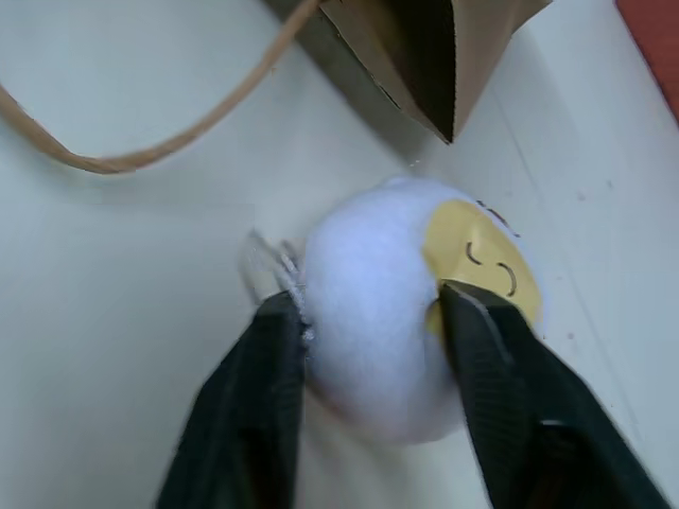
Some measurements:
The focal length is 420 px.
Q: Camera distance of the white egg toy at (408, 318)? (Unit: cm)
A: 9.0 cm.
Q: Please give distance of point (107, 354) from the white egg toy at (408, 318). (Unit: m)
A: 0.067 m.
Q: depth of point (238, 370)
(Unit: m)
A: 0.069 m.
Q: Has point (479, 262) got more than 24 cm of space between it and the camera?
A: No.
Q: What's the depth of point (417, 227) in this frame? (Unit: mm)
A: 102 mm.
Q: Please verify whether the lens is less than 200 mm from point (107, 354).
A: Yes.
